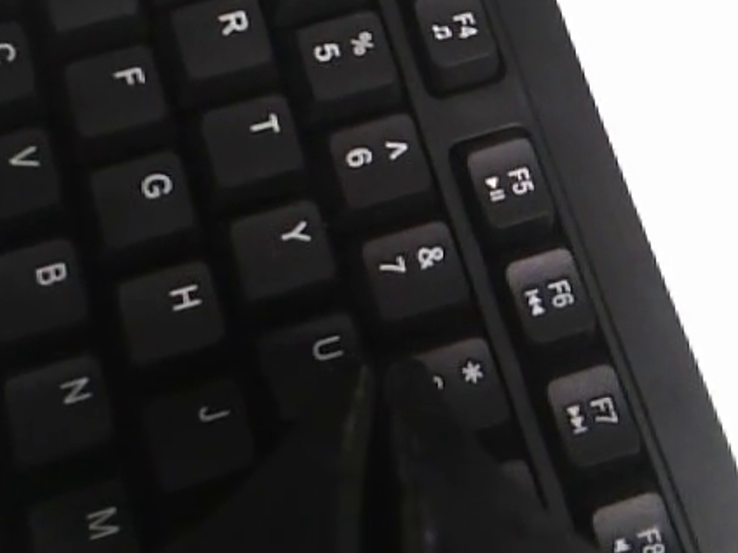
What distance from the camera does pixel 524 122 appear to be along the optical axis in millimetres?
145

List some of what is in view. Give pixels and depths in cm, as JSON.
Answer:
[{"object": "keyboard", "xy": [161, 107], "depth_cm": 14.1}]

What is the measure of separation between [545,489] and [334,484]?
6.0cm

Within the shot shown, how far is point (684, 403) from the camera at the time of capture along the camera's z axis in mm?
137

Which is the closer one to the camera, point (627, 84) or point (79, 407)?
point (79, 407)

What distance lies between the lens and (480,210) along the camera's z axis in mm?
139

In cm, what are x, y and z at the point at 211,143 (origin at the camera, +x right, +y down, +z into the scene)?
(-2.6, -2.2, 14.0)

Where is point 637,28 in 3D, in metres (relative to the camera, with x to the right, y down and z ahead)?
(0.052, -0.048, 0.164)

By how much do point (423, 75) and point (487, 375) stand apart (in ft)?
0.169

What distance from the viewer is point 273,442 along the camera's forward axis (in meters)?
0.132

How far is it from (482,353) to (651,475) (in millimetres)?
31

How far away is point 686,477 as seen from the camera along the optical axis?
135 mm

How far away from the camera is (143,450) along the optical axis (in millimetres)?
131

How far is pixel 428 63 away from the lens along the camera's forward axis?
14.4 cm

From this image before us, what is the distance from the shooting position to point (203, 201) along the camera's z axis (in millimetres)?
140

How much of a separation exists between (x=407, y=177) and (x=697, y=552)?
0.236 ft

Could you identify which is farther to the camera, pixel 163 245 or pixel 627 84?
pixel 627 84
